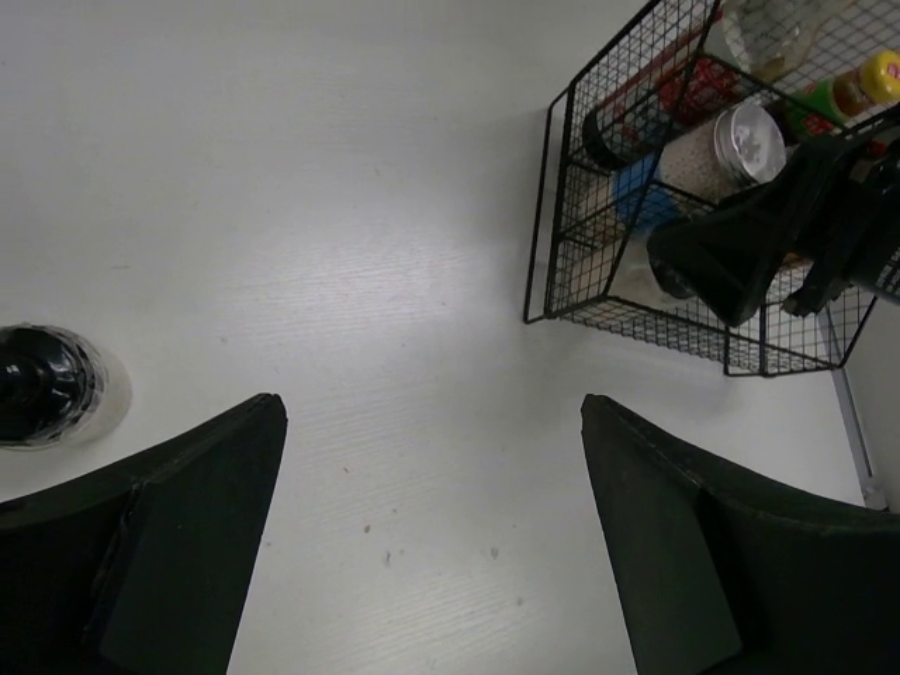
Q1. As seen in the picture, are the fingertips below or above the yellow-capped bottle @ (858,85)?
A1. Below.

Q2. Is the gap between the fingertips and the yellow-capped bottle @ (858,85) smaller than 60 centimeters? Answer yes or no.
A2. Yes.

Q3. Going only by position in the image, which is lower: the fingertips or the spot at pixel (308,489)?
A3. The spot at pixel (308,489).

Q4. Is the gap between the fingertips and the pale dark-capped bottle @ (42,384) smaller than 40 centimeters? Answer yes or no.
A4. Yes.

